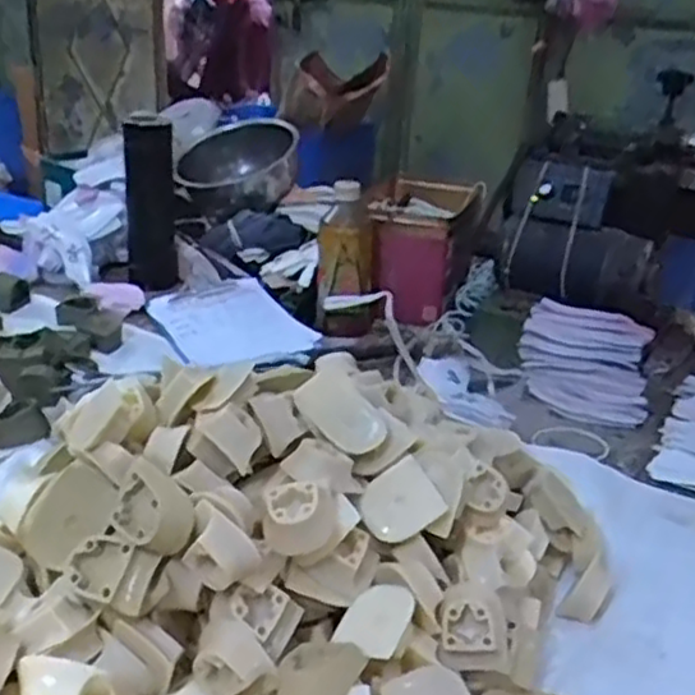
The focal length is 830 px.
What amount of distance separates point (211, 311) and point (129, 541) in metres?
0.568

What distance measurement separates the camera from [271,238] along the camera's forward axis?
45.82 inches

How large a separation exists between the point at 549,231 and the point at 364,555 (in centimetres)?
51.7

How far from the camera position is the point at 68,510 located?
0.488m

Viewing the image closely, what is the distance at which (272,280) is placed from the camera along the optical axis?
1.078 m

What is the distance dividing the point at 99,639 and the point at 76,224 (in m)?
0.788

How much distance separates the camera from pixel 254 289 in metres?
1.043

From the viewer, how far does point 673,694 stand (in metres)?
0.531

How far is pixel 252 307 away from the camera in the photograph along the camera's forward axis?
3.347ft

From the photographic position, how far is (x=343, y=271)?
97.0 cm

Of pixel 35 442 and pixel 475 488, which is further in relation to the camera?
pixel 35 442

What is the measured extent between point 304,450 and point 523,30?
1.784 metres

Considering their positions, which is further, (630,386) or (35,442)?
(630,386)

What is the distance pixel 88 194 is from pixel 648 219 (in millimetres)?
752

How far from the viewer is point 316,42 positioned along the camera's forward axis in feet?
8.028

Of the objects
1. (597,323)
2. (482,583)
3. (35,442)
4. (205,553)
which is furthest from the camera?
(597,323)

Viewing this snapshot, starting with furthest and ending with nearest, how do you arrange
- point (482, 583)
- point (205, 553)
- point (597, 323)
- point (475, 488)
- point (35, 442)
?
point (597, 323), point (35, 442), point (475, 488), point (482, 583), point (205, 553)

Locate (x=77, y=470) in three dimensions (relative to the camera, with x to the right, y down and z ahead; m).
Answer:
(-0.161, 0.073, 0.489)

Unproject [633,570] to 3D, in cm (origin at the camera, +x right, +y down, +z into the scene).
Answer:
(21.2, 16.6, 61.4)

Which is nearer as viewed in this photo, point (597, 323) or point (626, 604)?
point (626, 604)

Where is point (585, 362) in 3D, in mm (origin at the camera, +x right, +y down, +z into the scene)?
(243, 15, 847)

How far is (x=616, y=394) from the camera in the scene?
2.768 feet

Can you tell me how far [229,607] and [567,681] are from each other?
225mm
